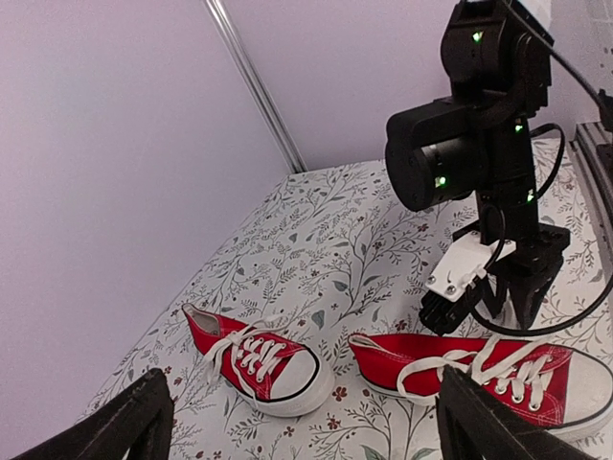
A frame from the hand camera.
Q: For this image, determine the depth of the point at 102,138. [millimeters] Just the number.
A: 513
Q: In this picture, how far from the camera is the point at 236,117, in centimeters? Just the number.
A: 77.8
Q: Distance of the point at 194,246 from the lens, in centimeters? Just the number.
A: 67.6
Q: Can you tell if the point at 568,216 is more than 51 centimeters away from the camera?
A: No
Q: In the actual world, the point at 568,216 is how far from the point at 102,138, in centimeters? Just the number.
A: 76.9
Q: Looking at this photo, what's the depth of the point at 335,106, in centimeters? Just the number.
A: 76.1
